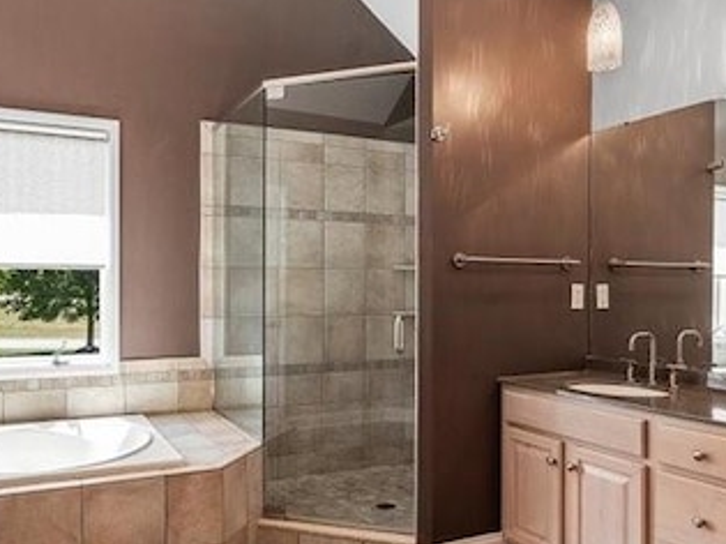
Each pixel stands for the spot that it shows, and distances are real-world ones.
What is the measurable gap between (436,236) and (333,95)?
98cm

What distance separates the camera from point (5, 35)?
324 centimetres

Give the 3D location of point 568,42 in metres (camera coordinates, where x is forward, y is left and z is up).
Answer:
(3.16, -0.89, 1.00)

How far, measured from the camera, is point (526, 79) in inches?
120

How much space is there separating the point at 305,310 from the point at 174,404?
838mm

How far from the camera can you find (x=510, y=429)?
2855mm

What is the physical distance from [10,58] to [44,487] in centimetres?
201

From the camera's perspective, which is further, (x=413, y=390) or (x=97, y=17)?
(x=97, y=17)

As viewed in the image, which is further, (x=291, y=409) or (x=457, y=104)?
(x=291, y=409)

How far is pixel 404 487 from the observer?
2.98 metres

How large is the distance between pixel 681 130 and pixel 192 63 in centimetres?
232

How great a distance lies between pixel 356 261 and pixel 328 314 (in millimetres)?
296

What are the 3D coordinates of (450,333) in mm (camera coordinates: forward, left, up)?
(2801, -338, -241)

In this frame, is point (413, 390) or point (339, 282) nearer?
point (413, 390)

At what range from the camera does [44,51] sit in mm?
3315

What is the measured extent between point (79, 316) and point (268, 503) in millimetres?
1354

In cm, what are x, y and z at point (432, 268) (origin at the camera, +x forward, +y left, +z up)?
(275, -26, 1)

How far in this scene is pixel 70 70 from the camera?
337cm

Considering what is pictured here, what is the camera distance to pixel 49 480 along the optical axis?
242cm

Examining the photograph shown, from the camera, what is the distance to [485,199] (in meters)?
2.89

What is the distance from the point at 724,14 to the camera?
2.71m
